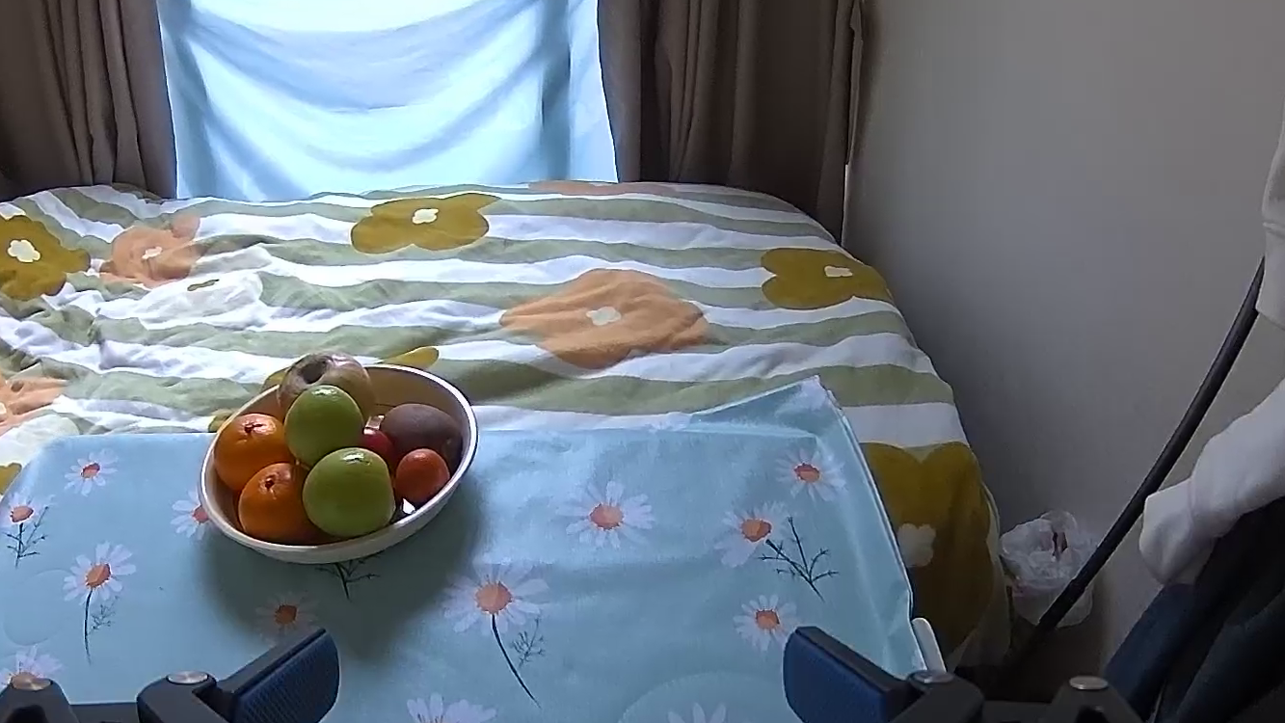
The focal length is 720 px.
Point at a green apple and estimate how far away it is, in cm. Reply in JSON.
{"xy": [345, 495], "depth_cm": 40.1}
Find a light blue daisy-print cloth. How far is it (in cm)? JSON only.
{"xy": [571, 653], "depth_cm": 39.0}
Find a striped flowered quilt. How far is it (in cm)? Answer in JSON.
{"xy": [29, 322], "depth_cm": 104.0}
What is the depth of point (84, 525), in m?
0.47
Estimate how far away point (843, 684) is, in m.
0.11
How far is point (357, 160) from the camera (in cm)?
161.3
